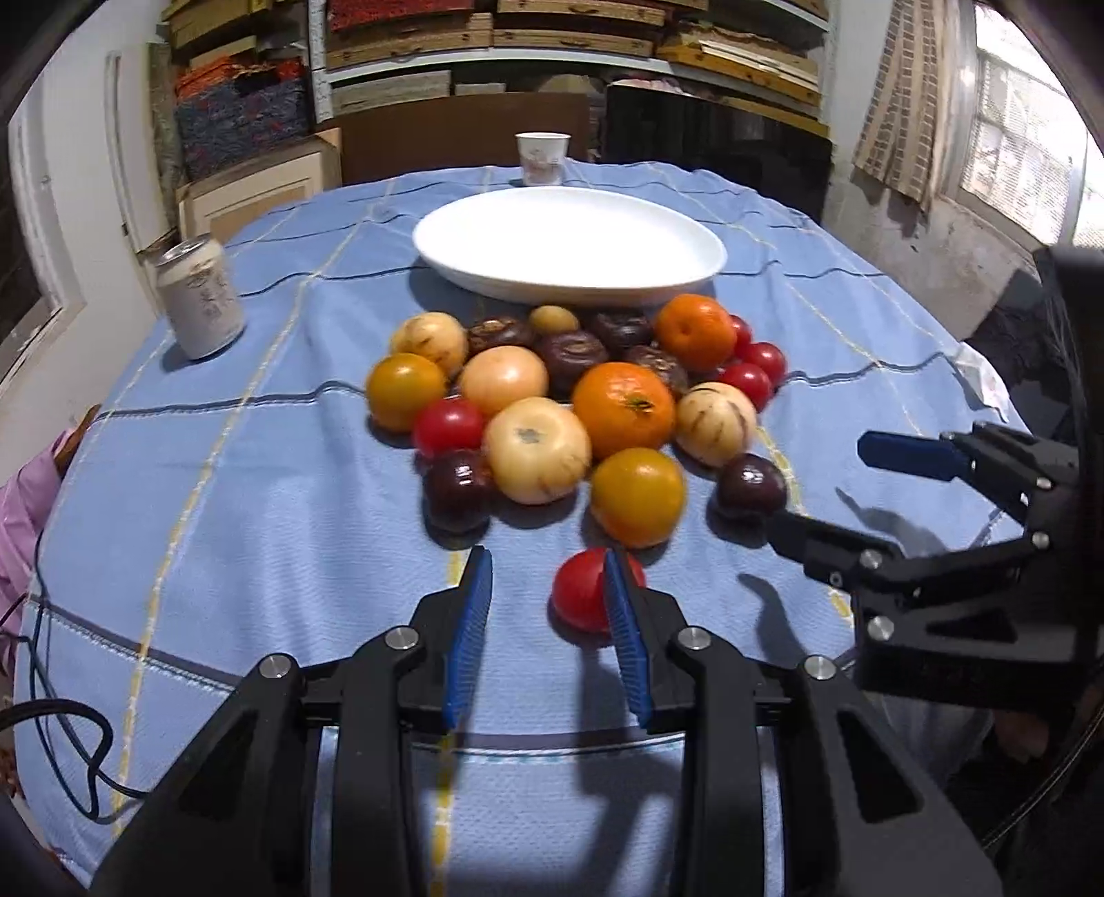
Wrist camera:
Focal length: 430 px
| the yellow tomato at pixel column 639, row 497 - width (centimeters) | 3.6 |
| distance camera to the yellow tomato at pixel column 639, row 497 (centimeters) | 14.6 |
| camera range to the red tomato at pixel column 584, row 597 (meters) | 0.127 |
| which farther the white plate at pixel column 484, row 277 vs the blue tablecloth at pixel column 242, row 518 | white plate |
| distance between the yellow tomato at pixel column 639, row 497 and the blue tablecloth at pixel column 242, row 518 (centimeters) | 17.8 |
